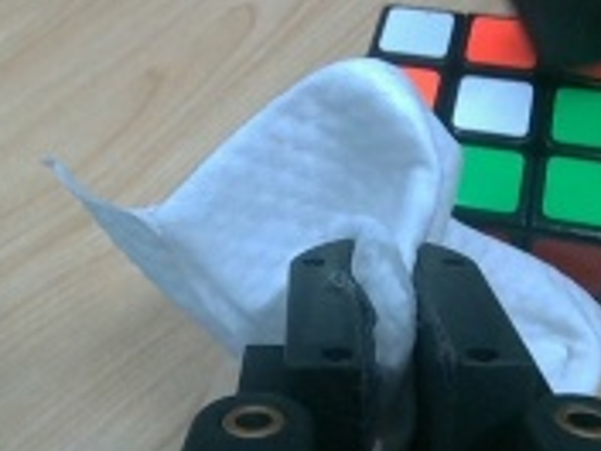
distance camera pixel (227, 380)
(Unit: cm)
17.7cm
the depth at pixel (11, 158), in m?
0.229m
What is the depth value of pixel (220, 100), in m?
0.236m
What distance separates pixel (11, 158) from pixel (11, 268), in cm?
4.1cm
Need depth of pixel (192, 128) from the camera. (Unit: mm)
229mm
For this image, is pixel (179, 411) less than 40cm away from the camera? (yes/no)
yes
